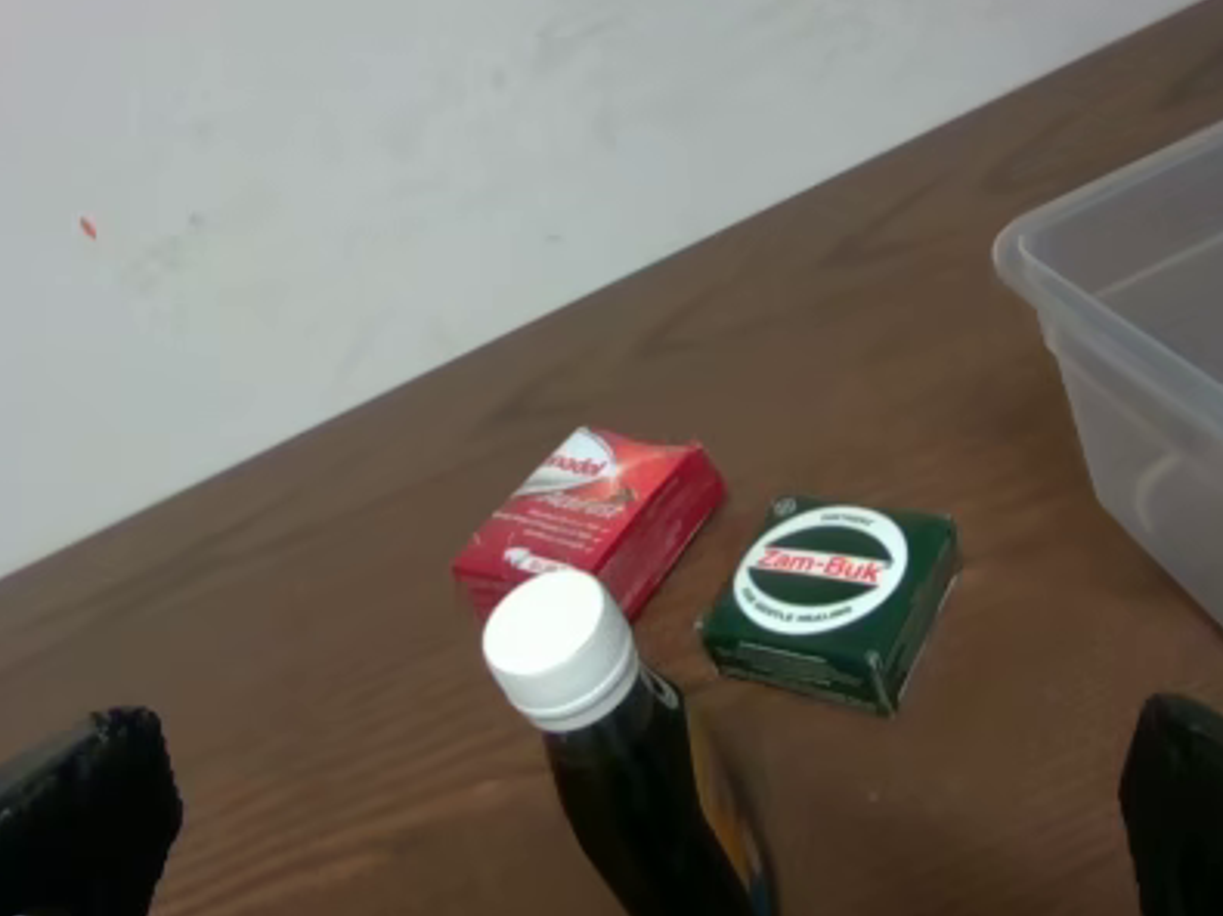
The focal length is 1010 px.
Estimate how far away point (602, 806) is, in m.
0.22
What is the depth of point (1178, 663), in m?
0.27
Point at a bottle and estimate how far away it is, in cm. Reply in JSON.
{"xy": [667, 840], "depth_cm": 22.4}
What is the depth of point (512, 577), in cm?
37.1
